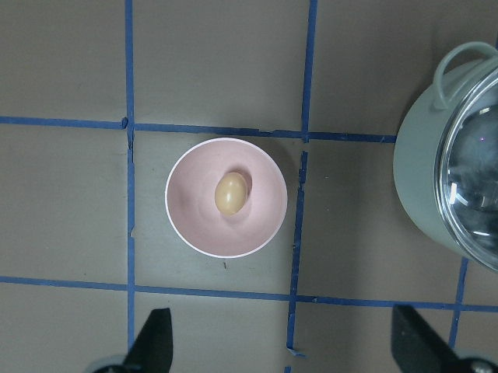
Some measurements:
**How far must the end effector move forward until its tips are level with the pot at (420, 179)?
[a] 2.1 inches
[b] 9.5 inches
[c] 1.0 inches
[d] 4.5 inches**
b

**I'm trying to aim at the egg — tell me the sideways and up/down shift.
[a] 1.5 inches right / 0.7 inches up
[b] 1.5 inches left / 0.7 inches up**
b

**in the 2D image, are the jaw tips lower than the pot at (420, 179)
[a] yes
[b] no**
a

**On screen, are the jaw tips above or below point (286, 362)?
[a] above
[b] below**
a

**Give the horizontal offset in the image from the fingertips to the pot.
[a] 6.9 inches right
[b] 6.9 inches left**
a

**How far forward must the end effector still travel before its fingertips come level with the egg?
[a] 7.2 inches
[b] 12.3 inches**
b

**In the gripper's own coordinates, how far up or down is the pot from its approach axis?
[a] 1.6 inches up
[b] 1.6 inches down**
a

